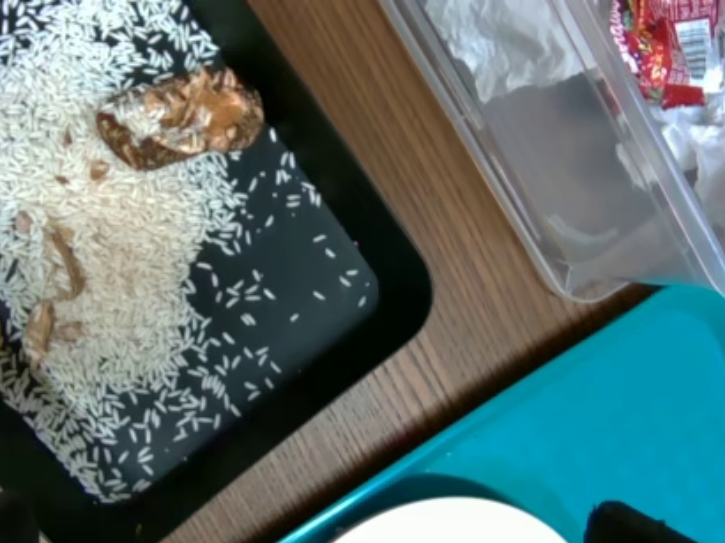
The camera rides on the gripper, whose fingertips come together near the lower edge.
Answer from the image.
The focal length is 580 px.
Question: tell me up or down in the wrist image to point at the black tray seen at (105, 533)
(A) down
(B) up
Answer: A

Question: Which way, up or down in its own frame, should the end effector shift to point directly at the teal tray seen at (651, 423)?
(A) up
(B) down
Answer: B

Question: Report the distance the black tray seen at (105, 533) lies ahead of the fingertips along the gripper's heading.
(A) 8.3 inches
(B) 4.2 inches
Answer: B

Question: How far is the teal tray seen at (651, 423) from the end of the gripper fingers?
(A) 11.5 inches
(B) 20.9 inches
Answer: A

